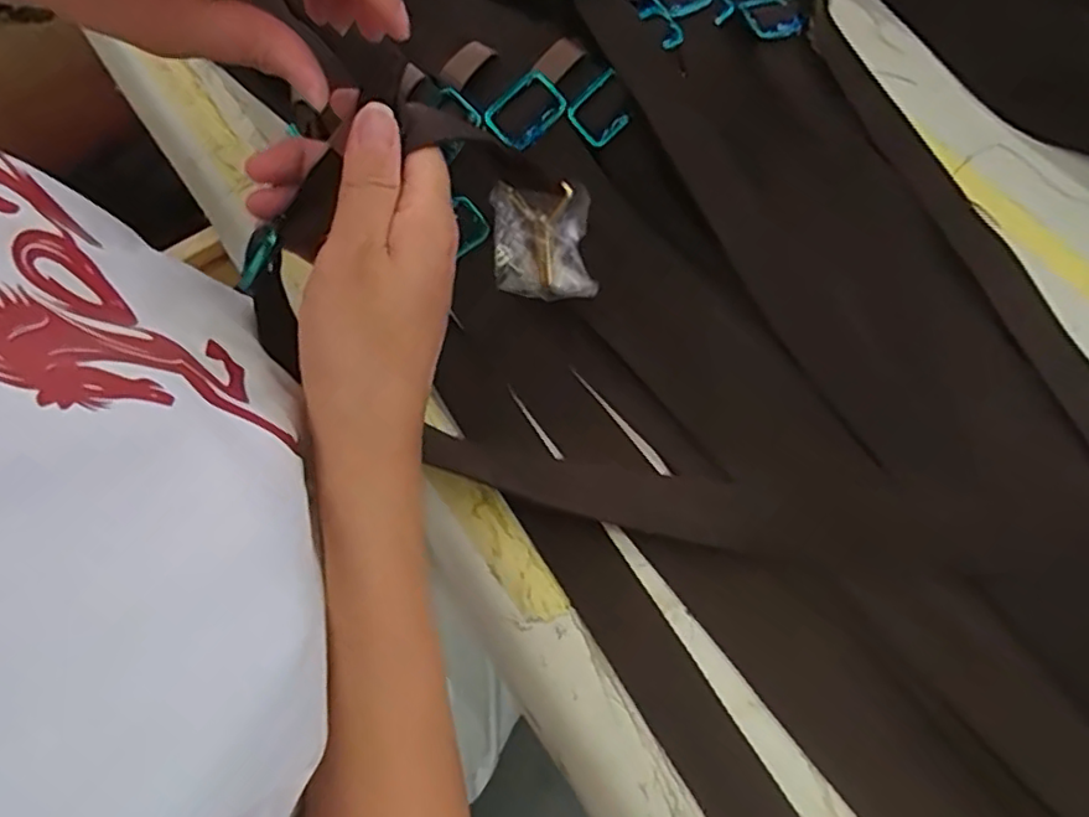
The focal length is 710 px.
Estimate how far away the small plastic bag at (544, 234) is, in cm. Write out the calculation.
Edges: (561, 183), (560, 300)
Real size ≈ 6.4 cm
Size in the image = √((561 − 560)² + (300 − 183)²) = 117 px
Depth = focal length × real size ÷ size in the image = 710 × 6.4 ÷ 117 = 38.8 cm
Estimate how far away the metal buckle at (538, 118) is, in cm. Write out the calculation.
Edges: (554, 83), (498, 139)
Real size ≈ 4.6 cm
Size in the image = √((554 − 498)² + (139 − 83)²) = 79 px
Depth = focal length × real size ÷ size in the image = 710 × 4.6 ÷ 79 = 41.3 cm
